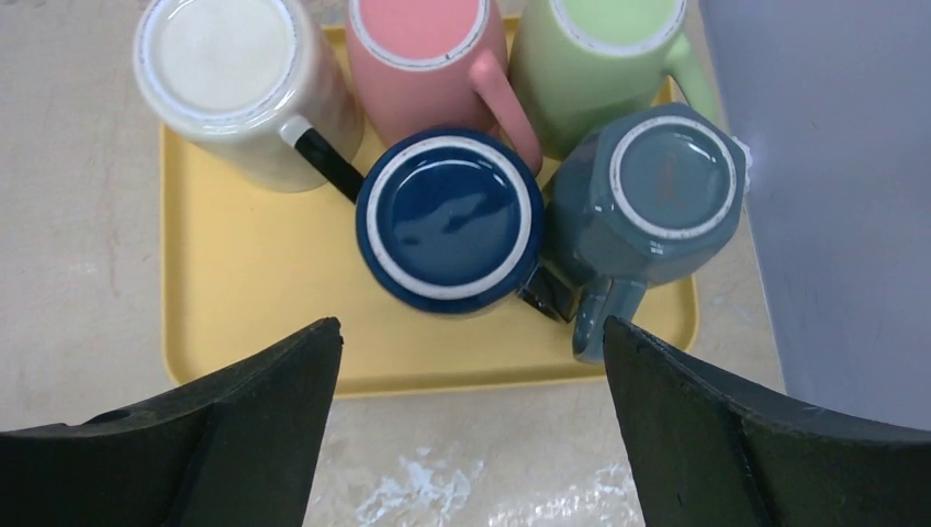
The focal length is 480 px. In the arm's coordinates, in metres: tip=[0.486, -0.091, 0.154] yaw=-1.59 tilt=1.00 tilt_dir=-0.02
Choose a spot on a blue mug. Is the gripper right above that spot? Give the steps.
Blue mug: at (648, 183)
Where the gripper would land: (468, 358)
Offset right in the image: about 0.067 m
Offset up in the image: about 0.062 m
Image right, in the arm's axes = (cos(yaw), sin(yaw)) = (cos(-1.59), sin(-1.59)) = (-0.019, -1.000)
Image up, in the arm's axes = (-sin(yaw), cos(yaw)) = (1.000, -0.019)
Move = offset right * image right + offset up * image up = 0.067 * (-0.019, -1.000) + 0.062 * (1.000, -0.019) = (0.061, -0.068) m
Target = tip + move = (0.486, -0.091) + (0.061, -0.068) = (0.547, -0.159) m
Distance to move = sqrt(0.061^2 + (-0.068)^2) = 0.091 m
Lined up (within 0.02 m)? 0.091 >= 0.02, so no
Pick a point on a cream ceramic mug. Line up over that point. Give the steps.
Cream ceramic mug: at (240, 81)
Where the gripper would land: (468, 358)
Offset right in the image: about -0.100 m
Offset up in the image: about 0.118 m
Image right, in the arm's axes = (cos(yaw), sin(yaw)) = (cos(-1.59), sin(-1.59)) = (-0.019, -1.000)
Image up, in the arm's axes = (-sin(yaw), cos(yaw)) = (1.000, -0.019)
Move = offset right * image right + offset up * image up = -0.100 * (-0.019, -1.000) + 0.118 * (1.000, -0.019) = (0.120, 0.098) m
Target = tip + move = (0.486, -0.091) + (0.120, 0.098) = (0.606, 0.007) m
Distance to move = sqrt(0.120^2 + 0.098^2) = 0.155 m
Lined up before moving (within 0.02 m)? 0.155 >= 0.02, so no
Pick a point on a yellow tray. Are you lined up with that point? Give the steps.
Yellow tray: at (262, 268)
Where the gripper would land: (468, 358)
Offset right in the image: about -0.124 m
Offset up in the image: about 0.053 m
Image right, in the arm's axes = (cos(yaw), sin(yaw)) = (cos(-1.59), sin(-1.59)) = (-0.019, -1.000)
Image up, in the arm's axes = (-sin(yaw), cos(yaw)) = (1.000, -0.019)
Move = offset right * image right + offset up * image up = -0.124 * (-0.019, -1.000) + 0.053 * (1.000, -0.019) = (0.055, 0.123) m
Target = tip + move = (0.486, -0.091) + (0.055, 0.123) = (0.541, 0.032) m
Distance to move = sqrt(0.055^2 + 0.123^2) = 0.135 m
Lined up (within 0.02 m)? 0.135 >= 0.02, so no
